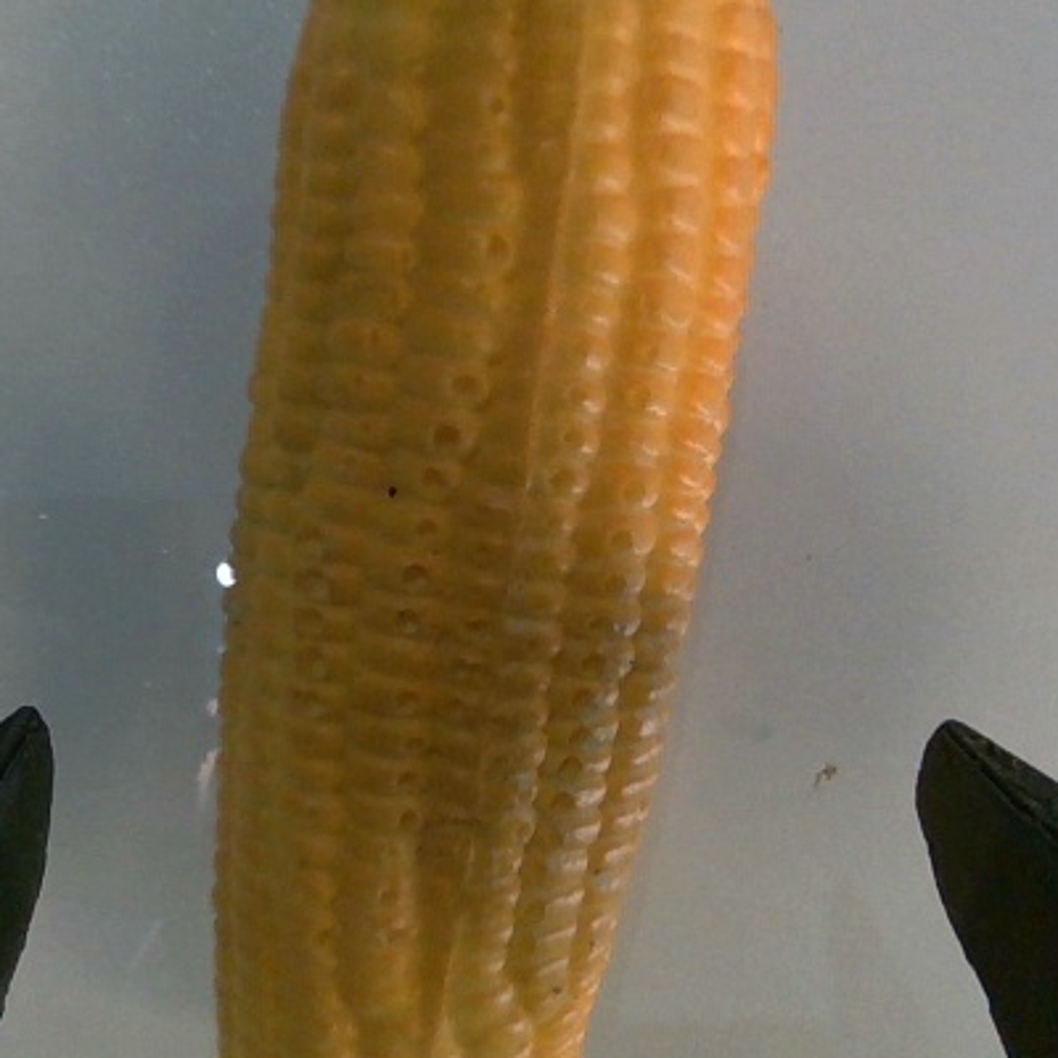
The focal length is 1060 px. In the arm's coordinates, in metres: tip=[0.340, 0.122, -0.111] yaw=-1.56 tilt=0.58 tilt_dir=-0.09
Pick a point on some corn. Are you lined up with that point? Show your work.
Corn: at (490, 480)
Spot straight below the gripper: (480, 754)
Offset right in the image ~ -0.001 m
Offset up in the image ~ 0.025 m
Image right, in the arm's axes = (cos(yaw), sin(yaw)) = (cos(-1.56), sin(-1.56)) = (0.011, -1.000)
Image up, in the arm's axes = (-sin(yaw), cos(yaw)) = (1.000, 0.011)
Move = offset right * image right + offset up * image up = -0.001 * (0.011, -1.000) + 0.025 * (1.000, 0.011) = (0.025, 0.001) m
Target = tip + move = (0.340, 0.122) + (0.025, 0.001) = (0.365, 0.123) m
Length of the move = sqrt(0.025**2 + 0.001**2) = 0.025 m
Lined up (within 0.02 m)? 0.025 >= 0.02, so no
